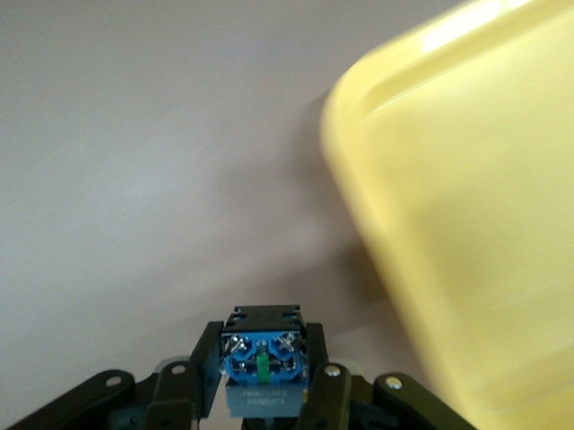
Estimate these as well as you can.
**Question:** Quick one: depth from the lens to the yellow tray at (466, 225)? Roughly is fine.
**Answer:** Approximately 21cm.

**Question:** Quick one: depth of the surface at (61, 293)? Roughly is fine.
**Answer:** Approximately 21cm.

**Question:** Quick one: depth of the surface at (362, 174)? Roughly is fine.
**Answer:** Approximately 20cm.

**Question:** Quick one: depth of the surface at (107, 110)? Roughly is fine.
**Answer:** Approximately 20cm.

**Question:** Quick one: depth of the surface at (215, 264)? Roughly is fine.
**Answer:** Approximately 21cm.

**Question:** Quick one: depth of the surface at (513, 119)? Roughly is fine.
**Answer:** Approximately 20cm.

